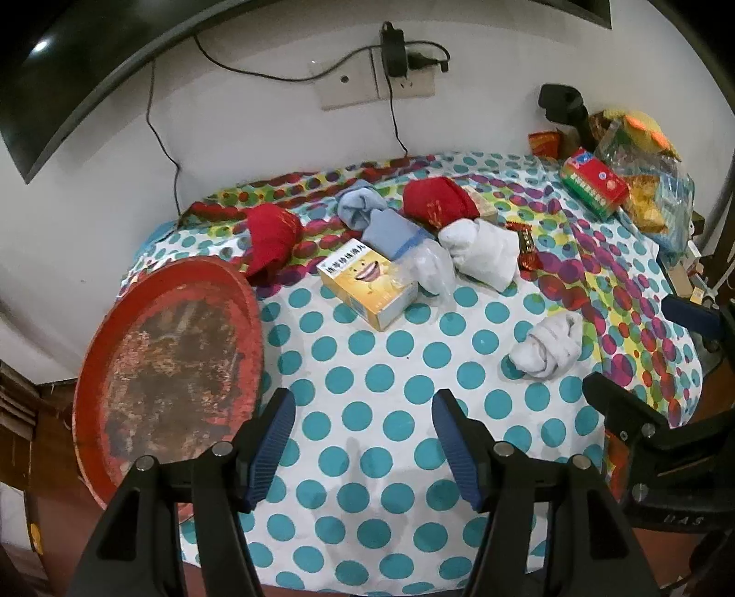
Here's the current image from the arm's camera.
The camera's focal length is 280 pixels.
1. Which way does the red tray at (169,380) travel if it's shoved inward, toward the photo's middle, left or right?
right
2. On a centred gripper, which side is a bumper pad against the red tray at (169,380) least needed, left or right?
right
